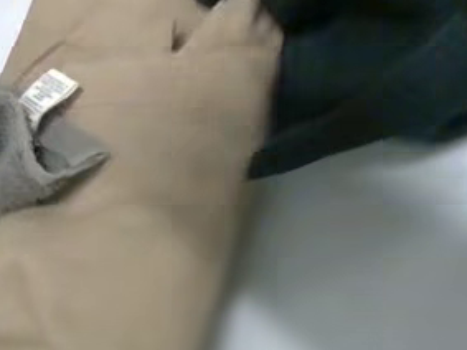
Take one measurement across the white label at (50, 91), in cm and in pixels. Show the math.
True size ≈ 3.2 cm
Opposite edges: (26, 112), (69, 75)
Size in the image = √((69 − 26)² + (112 − 75)²) = 57 px
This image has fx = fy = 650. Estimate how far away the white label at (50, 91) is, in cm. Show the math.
Depth = focal length × true size / size in the image = 650 × 3.2 / 57 = 36.5 cm
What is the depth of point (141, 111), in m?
0.322
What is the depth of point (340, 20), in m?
0.290
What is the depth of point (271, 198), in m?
0.275
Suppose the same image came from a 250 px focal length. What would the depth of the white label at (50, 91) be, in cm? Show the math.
Depth = focal length × true size / size in the image = 250 × 3.2 / 57 = 14.0 cm
